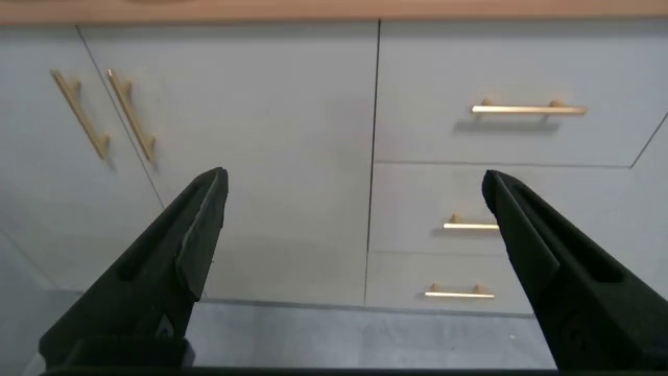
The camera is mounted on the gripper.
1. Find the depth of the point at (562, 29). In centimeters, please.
Approx. 39.1 centimeters.
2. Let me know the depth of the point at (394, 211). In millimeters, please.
Approx. 595 millimeters.
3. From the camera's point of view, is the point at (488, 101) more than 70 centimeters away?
No.
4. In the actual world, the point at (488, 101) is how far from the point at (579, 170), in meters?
Approx. 0.203 meters.
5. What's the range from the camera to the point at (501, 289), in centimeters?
Approx. 73.5 centimeters.
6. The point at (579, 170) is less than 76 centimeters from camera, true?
Yes.
